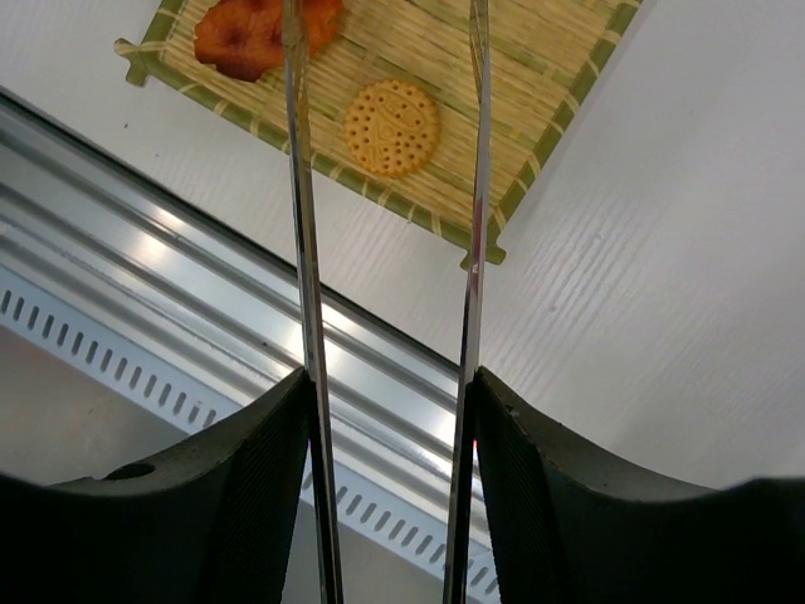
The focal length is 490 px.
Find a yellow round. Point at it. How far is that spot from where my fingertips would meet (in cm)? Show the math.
Where the fingertips would meet: at (389, 373), depth ≈ 14.9 cm
Yellow round: at (391, 126), depth ≈ 24.7 cm
Ahead = object depth - fingertip depth = 24.7 - 14.9 = 9.8 cm
Right of the fingertips ≈ -0.2 cm
Down from the fingertips ≈ -11.1 cm
Total distance = √(ahead² + right² + down²) = √(9.8² + (-0.2)² + (-11.1)²) = 14.8 cm
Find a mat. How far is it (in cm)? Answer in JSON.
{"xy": [554, 76], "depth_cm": 24.2}
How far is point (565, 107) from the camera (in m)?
0.24
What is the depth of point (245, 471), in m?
0.08
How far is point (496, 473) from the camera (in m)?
0.11
